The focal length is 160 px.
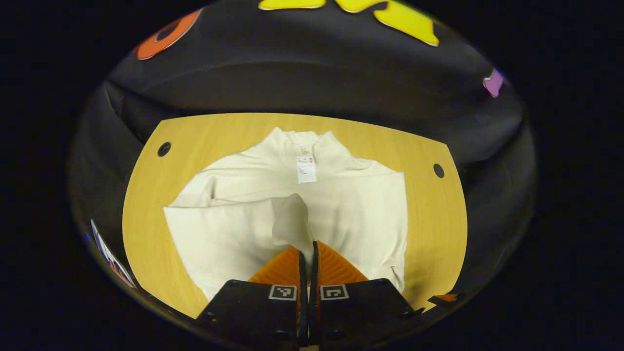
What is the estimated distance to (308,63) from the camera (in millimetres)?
191

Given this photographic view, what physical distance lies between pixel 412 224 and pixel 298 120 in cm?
39.8

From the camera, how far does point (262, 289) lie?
60 millimetres

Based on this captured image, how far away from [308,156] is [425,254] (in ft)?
1.286

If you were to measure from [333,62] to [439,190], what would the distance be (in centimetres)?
47.2

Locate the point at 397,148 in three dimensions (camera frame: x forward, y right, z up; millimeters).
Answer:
(384, 240, 98)

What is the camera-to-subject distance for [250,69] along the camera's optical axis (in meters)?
0.195

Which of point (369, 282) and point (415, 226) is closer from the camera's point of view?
point (369, 282)

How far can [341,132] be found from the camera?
1.221ft

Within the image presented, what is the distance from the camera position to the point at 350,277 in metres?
0.081

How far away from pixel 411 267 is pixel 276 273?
0.335 m

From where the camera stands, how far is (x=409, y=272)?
0.239 m

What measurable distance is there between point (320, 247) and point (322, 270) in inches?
1.42

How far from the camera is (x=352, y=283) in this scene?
2.64 inches

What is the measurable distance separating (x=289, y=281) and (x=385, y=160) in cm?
37.1

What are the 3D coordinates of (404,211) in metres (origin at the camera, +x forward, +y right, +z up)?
(0.299, 0.210, -0.082)

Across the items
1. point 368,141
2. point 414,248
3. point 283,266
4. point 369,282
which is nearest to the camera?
point 369,282

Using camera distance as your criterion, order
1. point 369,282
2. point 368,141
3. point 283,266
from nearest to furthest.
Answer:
point 369,282 < point 283,266 < point 368,141

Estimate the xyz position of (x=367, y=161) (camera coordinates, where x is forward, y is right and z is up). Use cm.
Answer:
(33.5, 12.6, 4.7)

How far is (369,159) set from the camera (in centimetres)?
34.7

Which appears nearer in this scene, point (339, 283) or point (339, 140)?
point (339, 283)

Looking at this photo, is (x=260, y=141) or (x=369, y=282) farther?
(x=260, y=141)

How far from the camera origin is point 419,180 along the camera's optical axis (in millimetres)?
355
